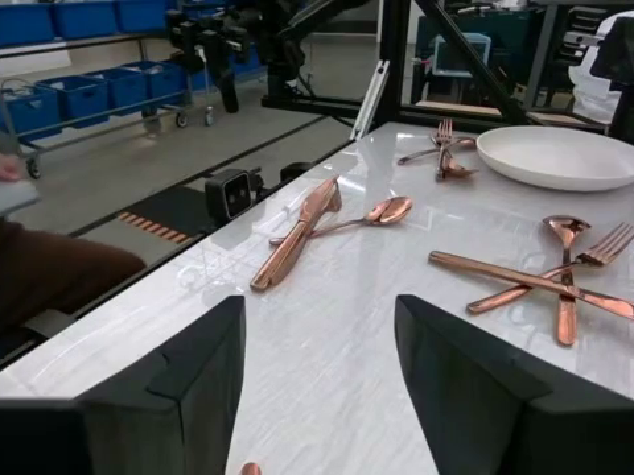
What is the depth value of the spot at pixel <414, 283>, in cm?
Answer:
About 38cm.
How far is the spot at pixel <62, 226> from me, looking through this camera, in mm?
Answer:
Roughly 2038mm.
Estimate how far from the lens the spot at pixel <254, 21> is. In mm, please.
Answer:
About 826mm.
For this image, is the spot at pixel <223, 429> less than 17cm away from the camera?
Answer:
yes
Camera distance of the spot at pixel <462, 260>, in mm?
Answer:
Looks like 396mm.
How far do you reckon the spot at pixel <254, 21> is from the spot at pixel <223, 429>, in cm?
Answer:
roughly 88cm
